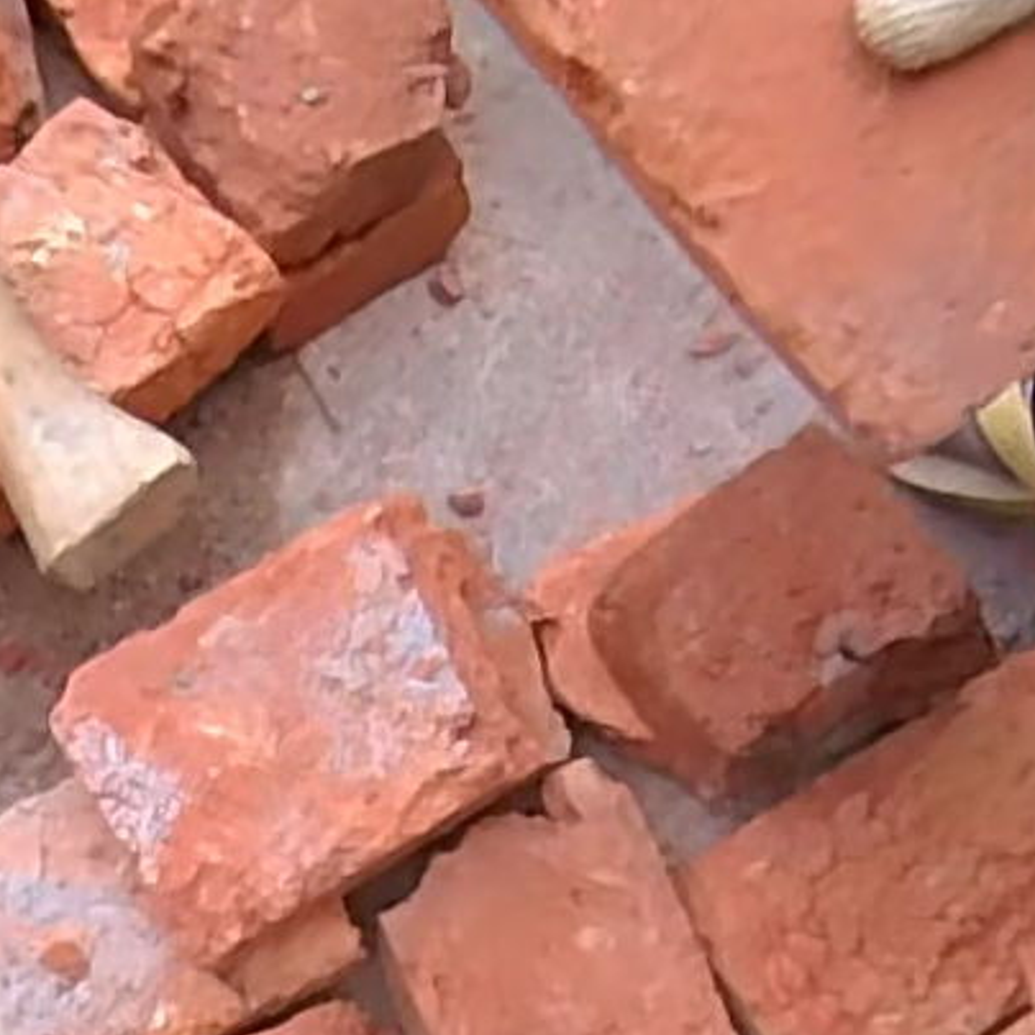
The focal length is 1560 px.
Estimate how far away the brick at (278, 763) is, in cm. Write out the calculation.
Endpoints: (116, 843), (512, 598)
Actual span: about 16.1 cm
Span in pixels = sqrt((512 - 116)^2 + (843 - 598)^2) = 466 px
Depth = focal length * actual span / span in pixels = 1560 * 16.1 / 466 = 53.9 cm
